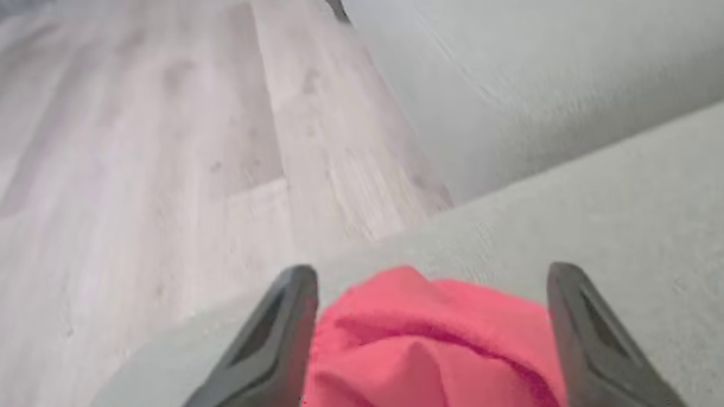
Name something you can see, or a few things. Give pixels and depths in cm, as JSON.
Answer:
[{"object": "wooden floor", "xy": [30, 179], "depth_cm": 161.2}]

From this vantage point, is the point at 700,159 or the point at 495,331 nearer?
the point at 495,331

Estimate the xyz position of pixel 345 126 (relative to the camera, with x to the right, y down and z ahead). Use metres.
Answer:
(-0.029, -0.165, 1.279)

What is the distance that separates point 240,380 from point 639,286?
25.9 cm

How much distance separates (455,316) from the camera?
6.12 inches

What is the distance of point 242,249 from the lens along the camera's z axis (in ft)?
3.524

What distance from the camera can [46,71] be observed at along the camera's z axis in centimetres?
230.3

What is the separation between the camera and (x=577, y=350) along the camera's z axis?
0.083 meters

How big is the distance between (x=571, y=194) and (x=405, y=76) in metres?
0.493

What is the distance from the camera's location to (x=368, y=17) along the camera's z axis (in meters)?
1.020

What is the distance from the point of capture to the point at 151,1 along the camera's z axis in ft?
8.590

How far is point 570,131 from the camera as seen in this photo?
1.671 feet

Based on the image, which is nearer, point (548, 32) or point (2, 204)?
point (548, 32)

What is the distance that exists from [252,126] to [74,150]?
0.569 m

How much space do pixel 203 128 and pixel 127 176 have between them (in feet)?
0.685

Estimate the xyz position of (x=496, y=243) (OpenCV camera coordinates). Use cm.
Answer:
(8.3, 2.5, 34.9)

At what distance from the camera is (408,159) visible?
43.49 inches

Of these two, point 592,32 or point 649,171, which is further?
point 592,32
